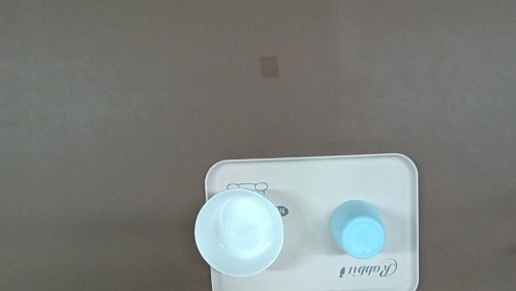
[request] How far should the jaws open to grab the white bowl at (238, 232) in m? Use a full sentence.
[reply] The white bowl at (238, 232) has a width of 0.119 meters.
[request] I'm trying to tell which is farther from the camera, the light blue cup at (355, 224) or the white bowl at (238, 232). Use a full sentence.
[reply] From the camera's viewpoint, the farther of the light blue cup at (355, 224) and the white bowl at (238, 232) is the white bowl.
[request] Give me the depth of the tray at (313, 273). Answer in m. Use a full sentence.
[reply] The distance from the camera to the tray at (313, 273) is 0.599 meters.
